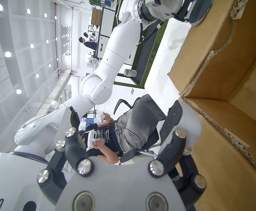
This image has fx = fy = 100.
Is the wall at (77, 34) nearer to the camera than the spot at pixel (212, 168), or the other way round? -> The spot at pixel (212, 168).
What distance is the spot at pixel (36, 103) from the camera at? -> Approximately 4.7 m.
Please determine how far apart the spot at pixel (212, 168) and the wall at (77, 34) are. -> Approximately 7.2 m.
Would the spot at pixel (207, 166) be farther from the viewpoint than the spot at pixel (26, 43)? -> Nope.
